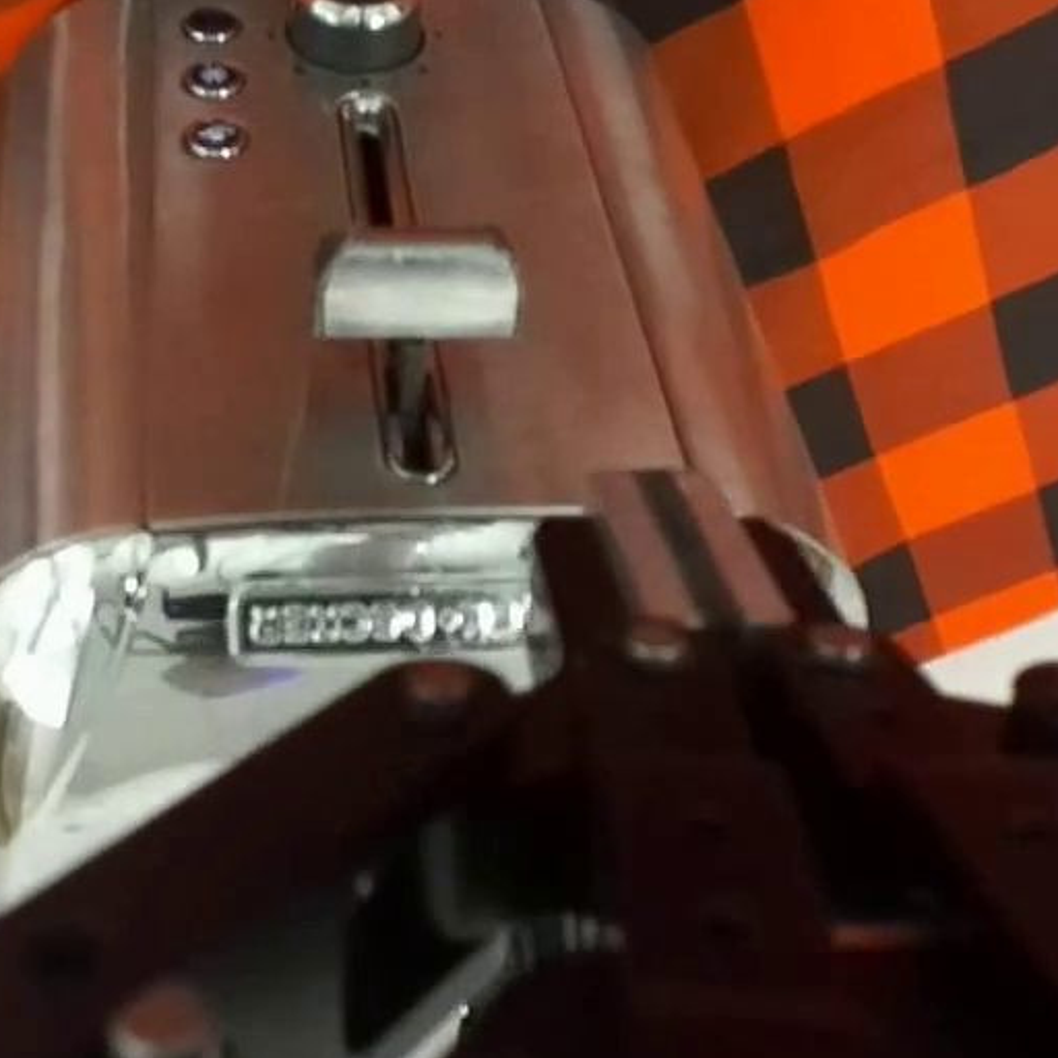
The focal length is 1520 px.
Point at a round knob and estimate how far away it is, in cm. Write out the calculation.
Location: (354, 32)
Endpoints: (294, 12), (420, 12)
Size in pixels = 420 - 294 = 126 px
True size ≈ 2.4 cm
Depth = focal length · true size / size in pixels = 1520 · 2.4 / 126 = 29.0 cm
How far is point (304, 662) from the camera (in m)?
0.226
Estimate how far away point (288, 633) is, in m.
0.223
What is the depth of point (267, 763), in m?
0.111
